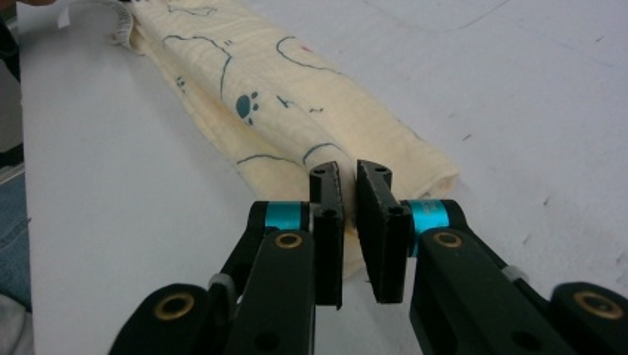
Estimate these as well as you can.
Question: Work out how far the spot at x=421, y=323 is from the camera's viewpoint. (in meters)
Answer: 0.071

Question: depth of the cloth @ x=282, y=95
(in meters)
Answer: 0.163

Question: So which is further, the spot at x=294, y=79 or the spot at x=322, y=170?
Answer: spot at x=294, y=79

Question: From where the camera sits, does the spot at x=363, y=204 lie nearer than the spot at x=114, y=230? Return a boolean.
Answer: true

